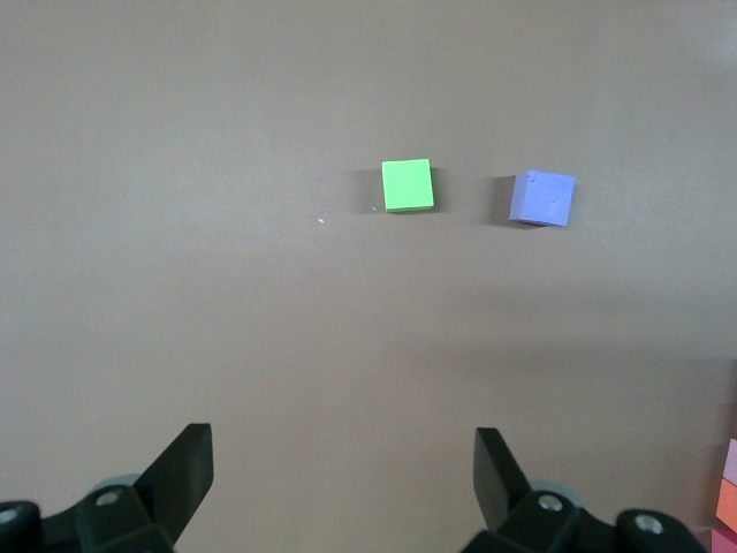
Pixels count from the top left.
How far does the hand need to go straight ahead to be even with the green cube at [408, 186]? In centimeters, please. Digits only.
41.7
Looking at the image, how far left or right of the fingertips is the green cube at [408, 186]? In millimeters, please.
right: 55
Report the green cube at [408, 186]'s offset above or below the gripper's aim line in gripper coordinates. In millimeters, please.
up: 147
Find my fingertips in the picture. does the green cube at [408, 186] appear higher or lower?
higher
